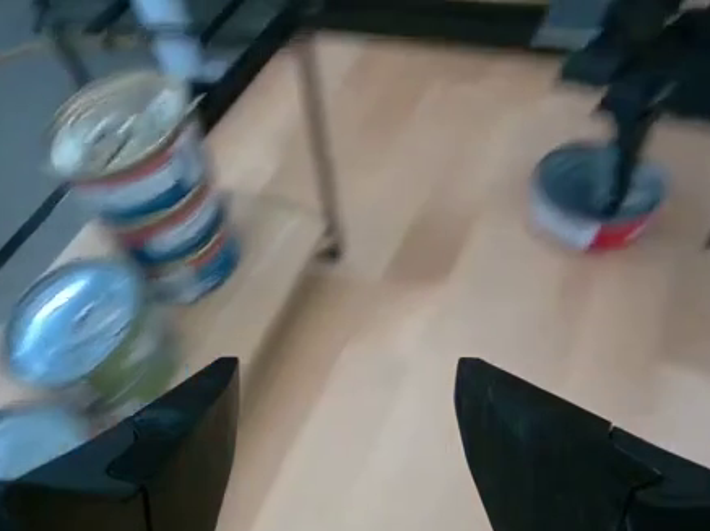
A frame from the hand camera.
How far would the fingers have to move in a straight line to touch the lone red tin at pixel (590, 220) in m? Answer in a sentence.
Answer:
The Euclidean distance from the gripper fingertips to the lone red tin at pixel (590, 220) is 0.333 m.
